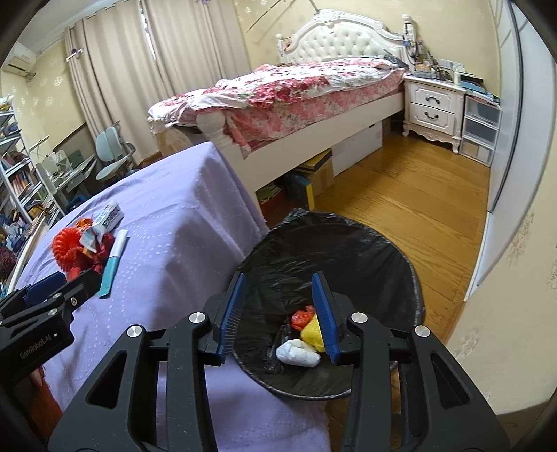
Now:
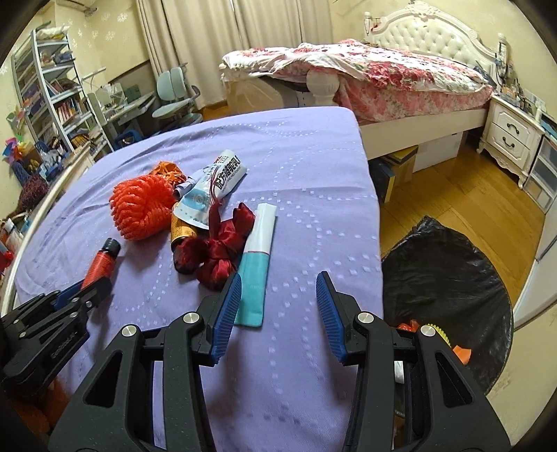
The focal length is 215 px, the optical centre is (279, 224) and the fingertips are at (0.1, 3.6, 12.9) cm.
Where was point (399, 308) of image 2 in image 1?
[288, 297]
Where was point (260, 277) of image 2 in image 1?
[111, 271]
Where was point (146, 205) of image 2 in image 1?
[67, 246]
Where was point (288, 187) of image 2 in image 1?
[140, 216]
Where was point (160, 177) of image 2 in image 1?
[76, 228]
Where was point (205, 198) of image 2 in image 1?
[97, 234]
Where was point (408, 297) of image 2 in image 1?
[295, 285]
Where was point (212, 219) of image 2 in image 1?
[97, 246]
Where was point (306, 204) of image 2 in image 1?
[145, 224]
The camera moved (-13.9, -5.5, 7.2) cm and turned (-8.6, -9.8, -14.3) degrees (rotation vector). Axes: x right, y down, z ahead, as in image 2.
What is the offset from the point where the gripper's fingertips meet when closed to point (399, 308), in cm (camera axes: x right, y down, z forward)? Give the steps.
In image 1: (288, 297)
Lens distortion: too large to triangulate
Depth ~ 27.9 cm
Right of the camera ~ 18.7 cm
Down from the camera ~ 13.1 cm
Offset = (right, down, depth) - fingertips = (18.7, 13.1, 27.9) - (0.1, 3.6, 12.9) = (18.6, 9.5, 15.0) cm
Is that point where the fingertips would close? no
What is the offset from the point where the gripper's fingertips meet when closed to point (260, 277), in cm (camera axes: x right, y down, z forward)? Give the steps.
In image 1: (111, 271)
Lens distortion: too large to triangulate
Depth ~ 13.4 cm
Right of the camera = (x - centre x) * depth / focal length = (260 - 279) * 13.4 / 215 = -1.2 cm
Down from the camera = (y - centre y) * depth / focal length = (277 - 224) * 13.4 / 215 = 3.3 cm
Offset = (right, down, depth) - fingertips = (-1.2, 3.3, 13.4) - (0.1, 3.6, 12.9) = (-1.3, -0.3, 0.5) cm
Is that point where the fingertips would close? maybe
